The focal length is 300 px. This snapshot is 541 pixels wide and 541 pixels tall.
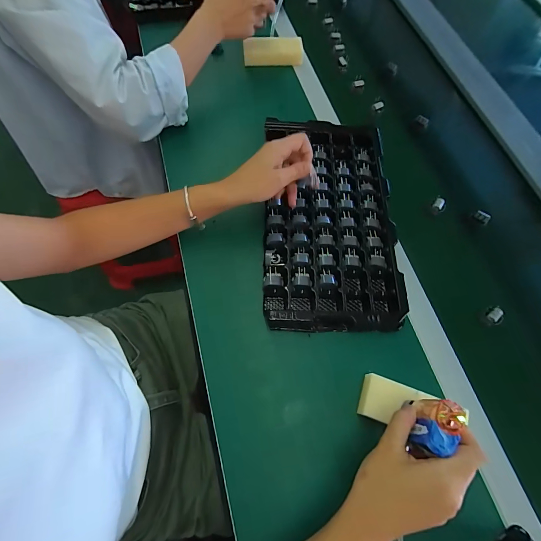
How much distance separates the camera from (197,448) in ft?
1.633

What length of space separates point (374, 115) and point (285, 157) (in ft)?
1.018

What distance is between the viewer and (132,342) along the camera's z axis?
18.15 inches

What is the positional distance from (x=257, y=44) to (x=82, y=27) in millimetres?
325

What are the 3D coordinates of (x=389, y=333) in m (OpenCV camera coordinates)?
(0.168, 0.089, 0.424)

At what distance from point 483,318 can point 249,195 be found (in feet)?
1.243

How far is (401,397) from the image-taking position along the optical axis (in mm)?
360

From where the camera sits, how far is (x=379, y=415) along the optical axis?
0.357 meters

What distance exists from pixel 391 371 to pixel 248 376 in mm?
193

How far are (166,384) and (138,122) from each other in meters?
0.410

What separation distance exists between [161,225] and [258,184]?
5.65 inches

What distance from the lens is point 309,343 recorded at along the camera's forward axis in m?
0.412

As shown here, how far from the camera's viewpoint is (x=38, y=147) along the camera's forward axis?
2.171ft

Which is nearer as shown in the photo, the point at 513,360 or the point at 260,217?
the point at 260,217

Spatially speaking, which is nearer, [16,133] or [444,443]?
[444,443]

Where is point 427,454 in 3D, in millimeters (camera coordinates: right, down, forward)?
(150, 176, 286)

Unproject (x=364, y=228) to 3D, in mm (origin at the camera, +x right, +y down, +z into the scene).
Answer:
(143, -64, 457)

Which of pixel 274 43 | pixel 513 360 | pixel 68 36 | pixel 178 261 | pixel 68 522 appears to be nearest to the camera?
pixel 68 522

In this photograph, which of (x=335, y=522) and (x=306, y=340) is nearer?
(x=335, y=522)

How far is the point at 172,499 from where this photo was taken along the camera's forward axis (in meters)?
0.449

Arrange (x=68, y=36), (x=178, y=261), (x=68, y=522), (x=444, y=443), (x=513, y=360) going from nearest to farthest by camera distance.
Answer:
(x=68, y=522), (x=444, y=443), (x=68, y=36), (x=513, y=360), (x=178, y=261)

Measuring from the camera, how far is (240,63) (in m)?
0.637

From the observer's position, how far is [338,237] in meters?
0.451
